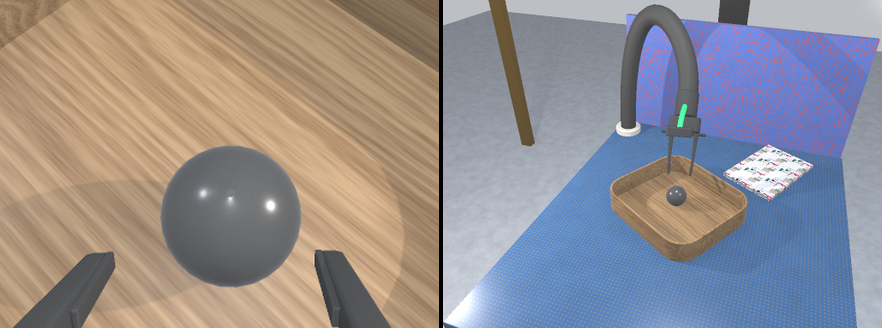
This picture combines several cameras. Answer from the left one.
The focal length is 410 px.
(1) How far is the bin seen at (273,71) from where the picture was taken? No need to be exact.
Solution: It's 9 in away.
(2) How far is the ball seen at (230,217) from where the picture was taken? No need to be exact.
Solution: It's 5 in away.
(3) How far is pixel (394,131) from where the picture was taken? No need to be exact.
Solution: It's 8 in away.
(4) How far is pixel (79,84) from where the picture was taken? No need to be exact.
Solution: It's 9 in away.
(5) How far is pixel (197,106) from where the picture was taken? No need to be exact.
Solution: It's 9 in away.
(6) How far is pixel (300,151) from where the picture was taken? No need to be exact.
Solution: It's 8 in away.
